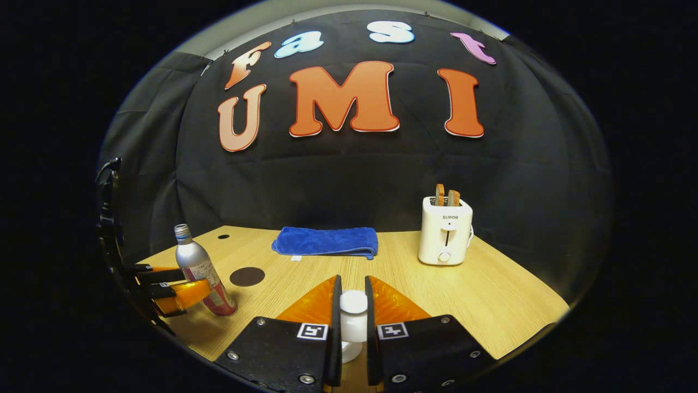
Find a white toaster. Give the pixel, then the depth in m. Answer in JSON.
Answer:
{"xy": [443, 231], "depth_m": 0.340}

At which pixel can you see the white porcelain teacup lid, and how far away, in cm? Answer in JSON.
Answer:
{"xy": [353, 319], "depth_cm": 8.4}

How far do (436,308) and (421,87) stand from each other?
2.185 ft

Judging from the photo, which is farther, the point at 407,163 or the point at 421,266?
the point at 407,163

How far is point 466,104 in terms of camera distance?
409 mm

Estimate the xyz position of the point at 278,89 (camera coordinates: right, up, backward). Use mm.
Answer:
(-263, 457, -504)

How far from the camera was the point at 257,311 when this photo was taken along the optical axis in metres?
0.228

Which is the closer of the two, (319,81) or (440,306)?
(440,306)

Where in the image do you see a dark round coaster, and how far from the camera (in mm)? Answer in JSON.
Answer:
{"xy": [247, 276], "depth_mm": 344}

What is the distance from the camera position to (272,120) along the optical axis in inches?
21.25

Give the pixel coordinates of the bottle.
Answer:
[198, 267]

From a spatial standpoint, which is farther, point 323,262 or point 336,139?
point 336,139

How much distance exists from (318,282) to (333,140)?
465 mm

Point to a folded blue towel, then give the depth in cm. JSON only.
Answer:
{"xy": [326, 241], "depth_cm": 52.3}

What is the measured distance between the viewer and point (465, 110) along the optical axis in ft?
1.373

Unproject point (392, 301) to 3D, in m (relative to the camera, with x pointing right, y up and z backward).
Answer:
(0.029, -0.079, -0.095)

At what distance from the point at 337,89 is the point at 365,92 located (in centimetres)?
9.6

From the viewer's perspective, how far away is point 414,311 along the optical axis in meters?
0.079

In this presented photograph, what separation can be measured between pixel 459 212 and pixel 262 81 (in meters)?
0.834

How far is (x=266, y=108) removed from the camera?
0.529 metres

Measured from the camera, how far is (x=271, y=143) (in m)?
0.565

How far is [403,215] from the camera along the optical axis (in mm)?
576
